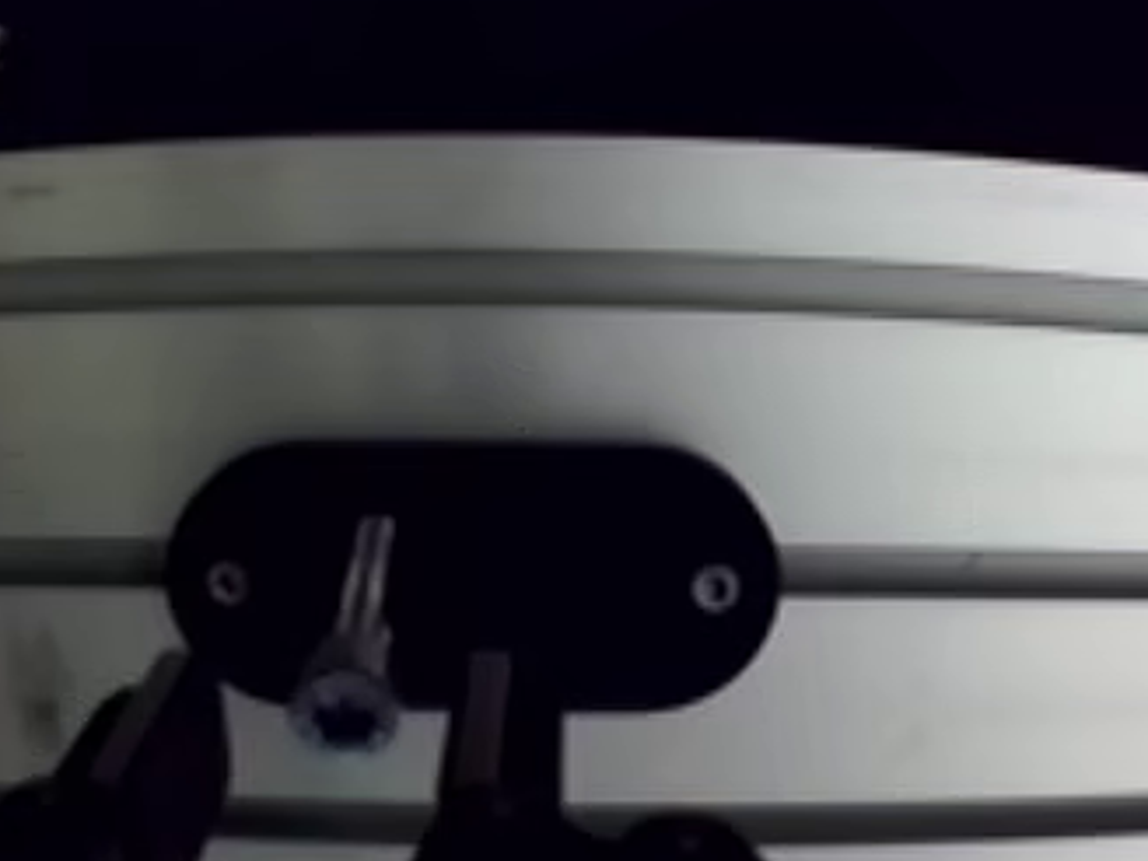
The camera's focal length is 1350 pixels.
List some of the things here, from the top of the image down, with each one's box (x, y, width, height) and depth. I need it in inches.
- black oval plate: [168, 441, 612, 269]; 8.8 in
- silver metal screw: [290, 514, 109, 238]; 7.1 in
- silver metal screw: [690, 564, 52, 52]; 8.8 in

